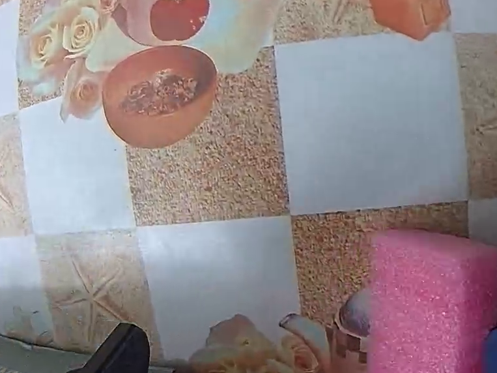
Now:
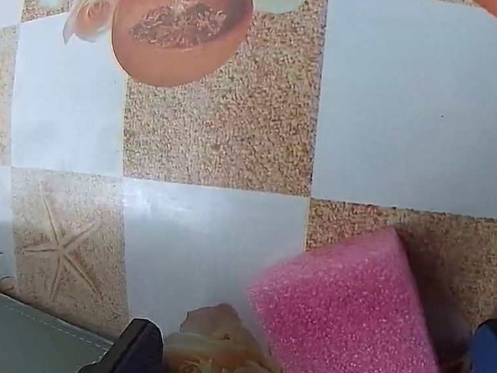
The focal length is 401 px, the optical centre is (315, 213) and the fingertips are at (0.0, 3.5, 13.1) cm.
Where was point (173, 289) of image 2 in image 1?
[194, 311]
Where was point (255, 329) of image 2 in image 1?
[267, 331]
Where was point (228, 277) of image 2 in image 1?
[236, 292]
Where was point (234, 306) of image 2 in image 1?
[247, 314]
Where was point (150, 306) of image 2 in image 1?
[177, 329]
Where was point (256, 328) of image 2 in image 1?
[268, 330]
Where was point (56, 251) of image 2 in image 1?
[88, 300]
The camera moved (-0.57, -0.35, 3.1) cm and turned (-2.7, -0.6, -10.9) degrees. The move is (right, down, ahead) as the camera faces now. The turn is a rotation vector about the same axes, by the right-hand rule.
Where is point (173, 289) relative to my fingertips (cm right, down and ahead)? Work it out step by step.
Same point in image 1: (194, 311)
Lens distortion: small
With the camera's turn undone = (194, 311) rotated by (2.7, 0.6, 10.9) degrees = (185, 267)
Parallax in y = 267 - 289 = -22 px
Pixels from centre = 267 - 213 = 54 px
Depth = (focal length * move down - pixels from centre * move ahead) / parallax = (401 * (-0.35) - 54 * 3.1) / (-22) = (-140.35 - 167.4) / (-22) = -307.75 / (-22) = 14.0 cm
Right of the camera: about -5.2 cm
Down from the camera: about 2.8 cm
Offset = (right, down, depth) - fingertips = (-5.2, 2.8, 14.0) - (0.0, 3.5, 13.1) = (-5.2, -0.7, 0.9) cm
Would the fingertips close on that exact spot? no
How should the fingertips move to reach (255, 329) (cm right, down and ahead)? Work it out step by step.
Same point in image 1: (267, 331)
Lens distortion: small
With the camera's turn undone = (267, 331) rotated by (2.7, 0.6, 10.9) degrees = (252, 300)
Parallax in y = 300 - 329 = -29 px
Pixels from centre = 300 - 213 = 87 px
Depth = (focal length * move down - pixels from centre * move ahead) / parallax = (401 * (-0.35) - 87 * 3.1) / (-29) = (-140.35 - 269.7) / (-29) = -410.05 / (-29) = 14.1 cm
Right of the camera: about -2.2 cm
Down from the camera: about 4.2 cm
Offset = (right, down, depth) - fingertips = (-2.2, 4.2, 14.1) - (0.0, 3.5, 13.1) = (-2.2, 0.7, 1.0) cm
Would the fingertips close on that exact spot? maybe
